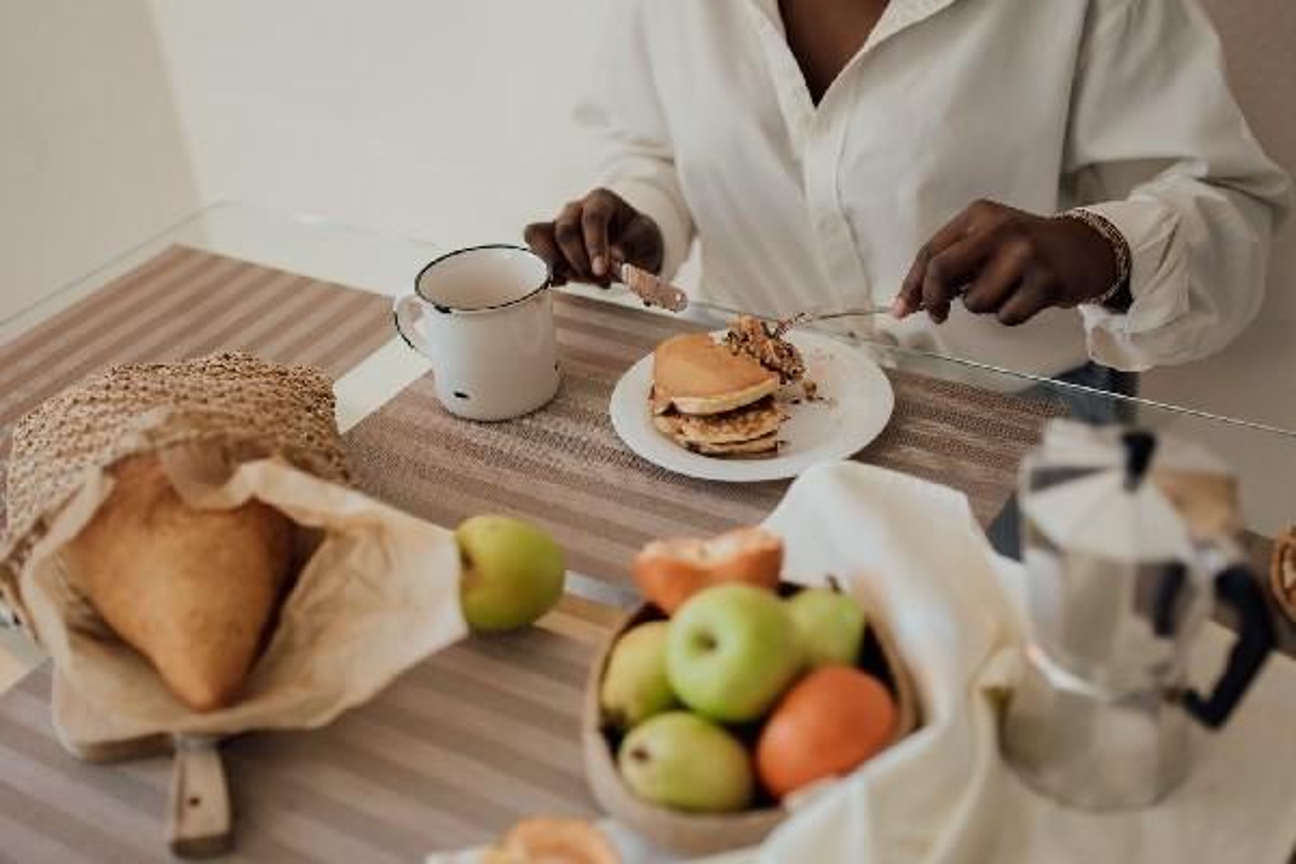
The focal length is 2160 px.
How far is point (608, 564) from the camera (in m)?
1.288
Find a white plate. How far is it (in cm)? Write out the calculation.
Position in the image: (800, 433)
Edges: (621, 437), (895, 400)
Size in the image = √((895 - 621)² + (437 - 400)²) = 276 px
True size ≈ 17.9 cm
Depth = focal length × true size / size in the image = 2160 × 17.9 / 276 = 140.1 cm
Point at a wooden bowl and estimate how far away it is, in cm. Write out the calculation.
Position in the image: (698, 821)
Edges: (595, 795), (910, 679)
Size in the image = √((910 - 595)² + (795 - 679)²) = 336 px
True size ≈ 16.2 cm
Depth = focal length × true size / size in the image = 2160 × 16.2 / 336 = 104.1 cm
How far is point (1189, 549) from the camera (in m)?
0.980
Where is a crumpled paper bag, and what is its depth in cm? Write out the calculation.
Position in the image: (314, 631)
Edges: (33, 627), (456, 584)
Size in the image = √((456 - 33)² + (627 - 584)²) = 425 px
True size ≈ 23.4 cm
Depth = focal length × true size / size in the image = 2160 × 23.4 / 425 = 118.9 cm
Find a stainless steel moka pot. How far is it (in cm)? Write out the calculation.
Position in the image: (1126, 612)
Edges: (1104, 806), (1139, 435)
Size in the image = √((1139 - 1104)² + (806 - 435)²) = 373 px
True size ≈ 17.4 cm
Depth = focal length × true size / size in the image = 2160 × 17.4 / 373 = 100.8 cm
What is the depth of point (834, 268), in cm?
174.0
